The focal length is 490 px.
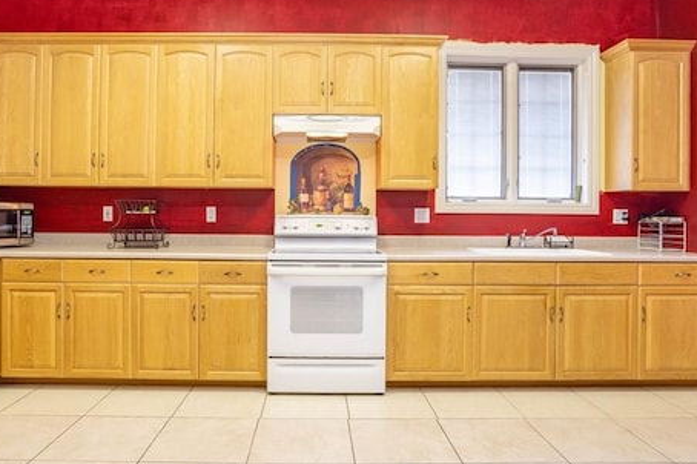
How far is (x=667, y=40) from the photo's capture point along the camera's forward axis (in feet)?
11.9

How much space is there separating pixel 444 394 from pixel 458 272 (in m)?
0.79

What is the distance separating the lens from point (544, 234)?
389 centimetres

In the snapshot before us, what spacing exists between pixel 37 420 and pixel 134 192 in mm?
1706

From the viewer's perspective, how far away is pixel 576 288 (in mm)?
3325

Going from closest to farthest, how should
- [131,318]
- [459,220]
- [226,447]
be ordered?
[226,447] < [131,318] < [459,220]

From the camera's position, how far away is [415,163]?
140 inches

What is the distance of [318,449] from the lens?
2.45 meters

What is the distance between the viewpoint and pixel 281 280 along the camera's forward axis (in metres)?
3.17

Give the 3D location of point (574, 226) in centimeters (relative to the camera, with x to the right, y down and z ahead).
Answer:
(177, -5, 398)

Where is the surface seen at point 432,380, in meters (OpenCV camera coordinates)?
(0.54, 0.97, 3.28)

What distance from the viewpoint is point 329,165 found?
375cm

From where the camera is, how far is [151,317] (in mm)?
3147

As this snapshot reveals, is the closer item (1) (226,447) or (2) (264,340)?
(1) (226,447)

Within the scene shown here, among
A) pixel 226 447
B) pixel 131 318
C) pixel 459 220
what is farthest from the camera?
pixel 459 220

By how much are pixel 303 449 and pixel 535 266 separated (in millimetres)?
1879

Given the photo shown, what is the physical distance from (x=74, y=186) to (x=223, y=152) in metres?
1.11

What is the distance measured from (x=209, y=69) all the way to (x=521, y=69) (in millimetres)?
2492

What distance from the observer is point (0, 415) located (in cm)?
271

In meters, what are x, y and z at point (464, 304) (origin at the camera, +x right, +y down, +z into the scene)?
(0.75, 0.47, 3.28)

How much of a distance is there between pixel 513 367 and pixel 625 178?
166 centimetres

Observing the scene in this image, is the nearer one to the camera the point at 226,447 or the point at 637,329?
the point at 226,447

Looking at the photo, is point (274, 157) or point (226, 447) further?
point (274, 157)
